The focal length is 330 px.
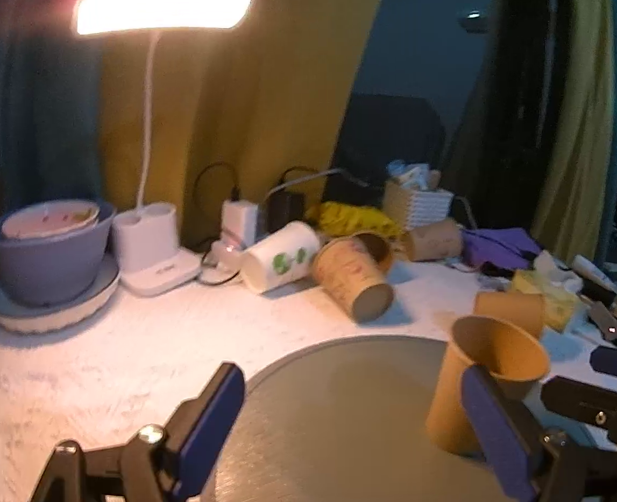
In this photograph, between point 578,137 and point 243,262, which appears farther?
point 578,137

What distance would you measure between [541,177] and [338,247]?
109.2cm

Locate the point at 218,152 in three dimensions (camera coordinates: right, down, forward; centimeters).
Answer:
(-13.2, -14.2, 45.1)

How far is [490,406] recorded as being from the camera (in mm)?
81

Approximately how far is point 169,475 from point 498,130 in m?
1.387

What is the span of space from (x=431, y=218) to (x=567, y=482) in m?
0.571

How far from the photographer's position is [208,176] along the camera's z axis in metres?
0.454

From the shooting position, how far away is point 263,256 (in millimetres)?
382

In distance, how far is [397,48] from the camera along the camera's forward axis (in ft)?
2.720

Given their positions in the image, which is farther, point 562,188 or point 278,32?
point 562,188

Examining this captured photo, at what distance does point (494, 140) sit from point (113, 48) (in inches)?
50.04

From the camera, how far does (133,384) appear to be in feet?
0.735

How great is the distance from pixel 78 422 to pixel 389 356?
282 mm

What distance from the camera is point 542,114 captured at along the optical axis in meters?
0.955

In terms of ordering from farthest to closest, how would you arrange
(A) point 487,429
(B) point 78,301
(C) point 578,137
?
(C) point 578,137, (B) point 78,301, (A) point 487,429

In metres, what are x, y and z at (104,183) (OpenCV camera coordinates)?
(-0.274, -0.094, 0.375)

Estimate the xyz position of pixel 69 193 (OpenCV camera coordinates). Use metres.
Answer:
(-0.319, -0.084, 0.350)

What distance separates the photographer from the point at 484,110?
108.9cm

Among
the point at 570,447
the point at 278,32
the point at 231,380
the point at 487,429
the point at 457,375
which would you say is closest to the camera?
the point at 570,447

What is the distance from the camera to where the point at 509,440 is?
0.066m

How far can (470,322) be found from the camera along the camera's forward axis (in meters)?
0.206

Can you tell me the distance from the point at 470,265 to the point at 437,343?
0.947 feet
